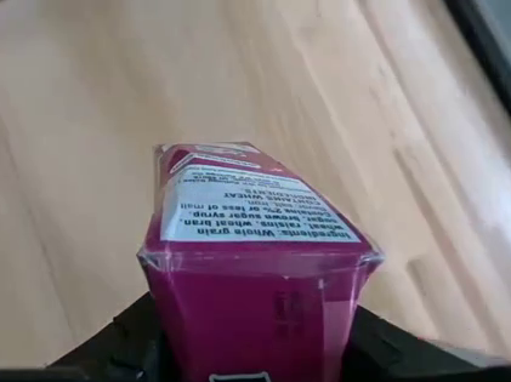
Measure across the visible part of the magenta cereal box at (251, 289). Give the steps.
Actual size ~ 3.6 cm
Edge pixels: (149, 289), (361, 289)
Size in pixels = 361 - 149 = 212 px
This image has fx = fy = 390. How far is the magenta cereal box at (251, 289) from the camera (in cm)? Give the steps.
Depth = focal length * actual size / size in pixels = 390 * 3.6 / 212 = 6.6 cm
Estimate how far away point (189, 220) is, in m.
0.075
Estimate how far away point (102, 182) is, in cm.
24.7
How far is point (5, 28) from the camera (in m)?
0.259
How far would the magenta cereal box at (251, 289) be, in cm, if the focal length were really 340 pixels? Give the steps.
Depth = focal length * actual size / size in pixels = 340 * 3.6 / 212 = 5.8 cm
